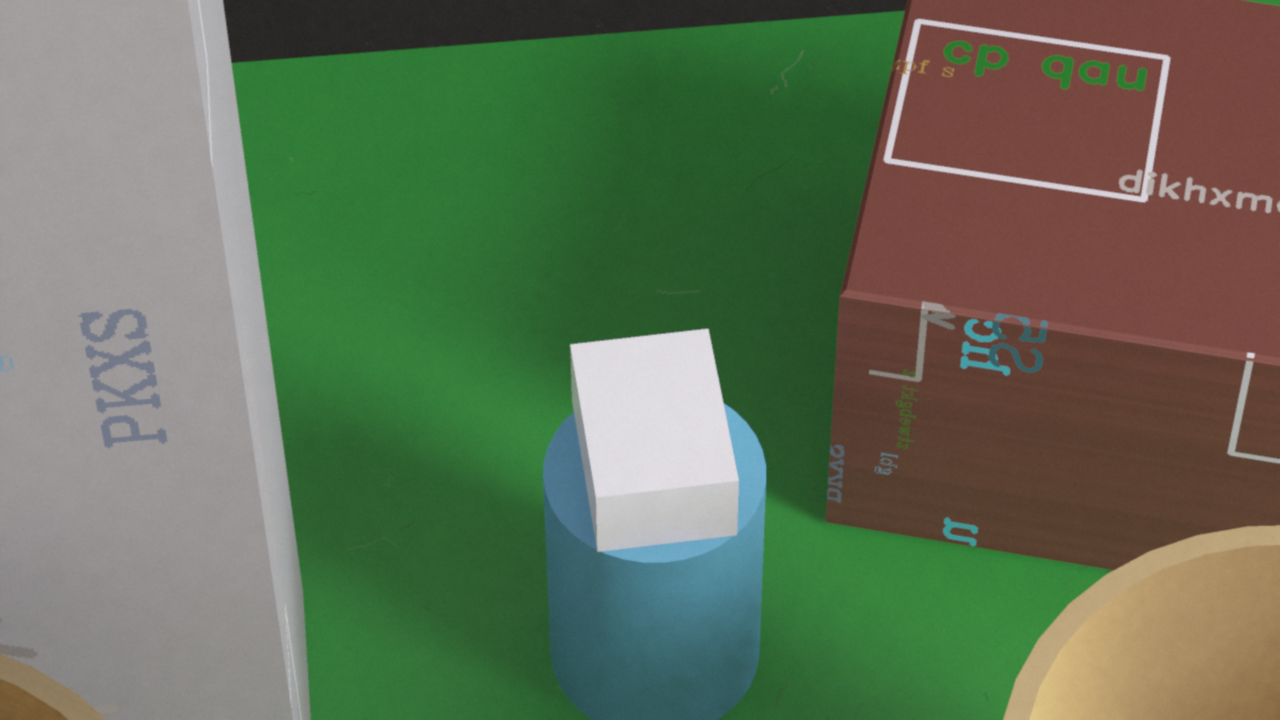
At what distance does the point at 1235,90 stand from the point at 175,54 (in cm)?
21.1

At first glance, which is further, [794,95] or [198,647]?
[794,95]

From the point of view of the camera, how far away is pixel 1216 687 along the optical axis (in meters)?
0.464

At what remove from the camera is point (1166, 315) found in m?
0.500

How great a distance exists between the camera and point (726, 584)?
1.636 feet

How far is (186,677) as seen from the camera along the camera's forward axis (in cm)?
45.1

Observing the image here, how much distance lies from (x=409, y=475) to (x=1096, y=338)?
0.115 m

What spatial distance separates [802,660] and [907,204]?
7.1 cm

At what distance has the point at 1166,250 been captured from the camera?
0.507 m

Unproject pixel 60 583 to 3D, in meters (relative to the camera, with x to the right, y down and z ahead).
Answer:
(-0.070, 0.027, 0.433)

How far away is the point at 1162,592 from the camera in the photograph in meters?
0.447

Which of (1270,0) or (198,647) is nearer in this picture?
(198,647)

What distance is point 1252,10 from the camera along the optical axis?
0.537m

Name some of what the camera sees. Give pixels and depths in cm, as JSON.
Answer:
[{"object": "cylinder", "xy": [653, 600], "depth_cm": 49.5}]

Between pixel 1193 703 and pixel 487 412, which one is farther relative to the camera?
pixel 487 412

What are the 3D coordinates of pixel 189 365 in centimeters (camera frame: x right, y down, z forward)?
(-5.1, 0.1, 40.3)

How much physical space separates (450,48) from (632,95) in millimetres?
33

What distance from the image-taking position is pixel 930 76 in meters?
0.529
